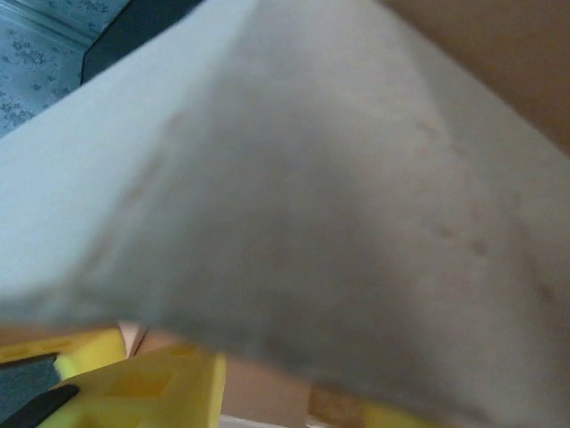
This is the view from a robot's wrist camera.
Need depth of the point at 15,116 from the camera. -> 57.9 centimeters
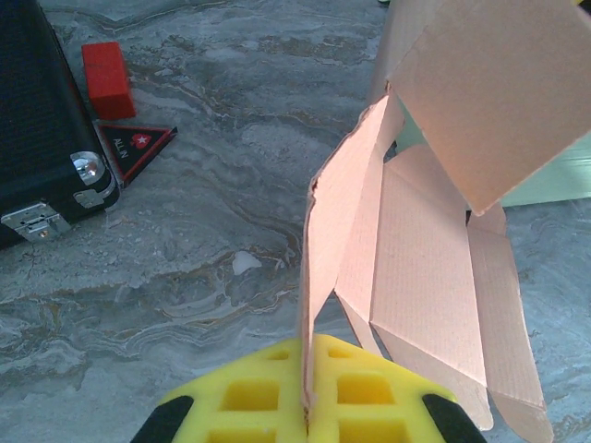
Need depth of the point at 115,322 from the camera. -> 24.9 centimeters
